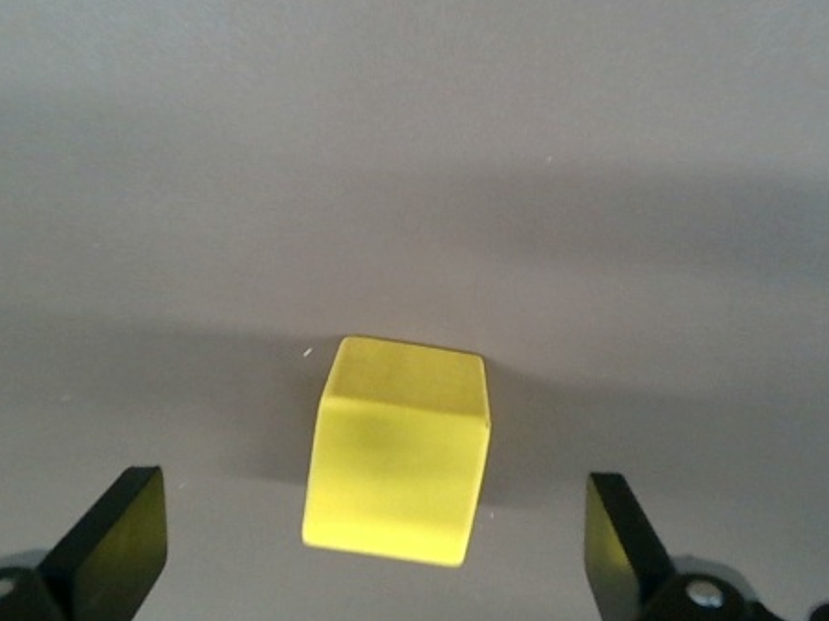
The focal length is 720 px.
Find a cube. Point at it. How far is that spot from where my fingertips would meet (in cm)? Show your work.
Where the fingertips would meet: at (382, 490), depth ≈ 16.4 cm
Cube: at (399, 447), depth ≈ 20.6 cm
Forward = object depth - fingertip depth = 20.6 - 16.4 = 4.2 cm
Right of the fingertips ≈ 0.2 cm
Down from the fingertips ≈ 0.3 cm
Total distance = √(forward² + right² + down²) = √(4.2² + 0.2² + 0.3²) = 4.2 cm
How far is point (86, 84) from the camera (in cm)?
23.0
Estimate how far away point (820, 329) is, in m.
0.245
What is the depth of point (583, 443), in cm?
25.7
